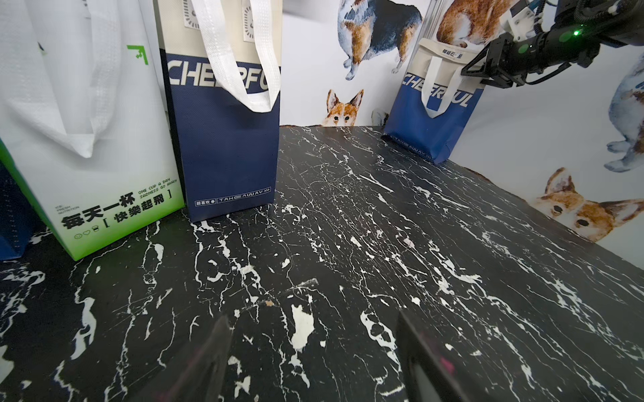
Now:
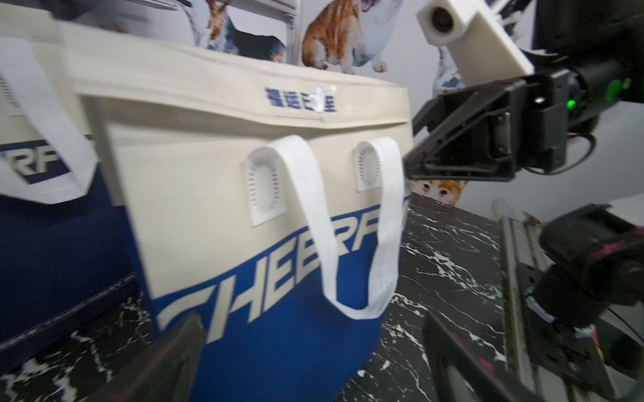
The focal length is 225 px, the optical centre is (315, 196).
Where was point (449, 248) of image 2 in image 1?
[577, 283]
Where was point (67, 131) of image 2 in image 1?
[270, 59]
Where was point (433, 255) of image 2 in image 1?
[552, 282]
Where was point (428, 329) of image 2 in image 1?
on the gripper
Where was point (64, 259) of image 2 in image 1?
[241, 157]
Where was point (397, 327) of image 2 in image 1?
[494, 328]
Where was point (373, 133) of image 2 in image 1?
moved
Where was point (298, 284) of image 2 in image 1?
moved
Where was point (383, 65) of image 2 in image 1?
hidden
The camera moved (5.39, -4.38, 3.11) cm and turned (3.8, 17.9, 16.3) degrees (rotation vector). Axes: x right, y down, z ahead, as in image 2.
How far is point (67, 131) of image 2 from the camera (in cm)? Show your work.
Same point in image 1: (270, 59)
Lens distortion: small, but non-square pixels can throw off triangulation
Estimated depth ~ 19.2 cm
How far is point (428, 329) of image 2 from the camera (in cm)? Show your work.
Same point in image 1: it moves with the camera, so can't triangulate
Estimated depth ~ 9.6 cm
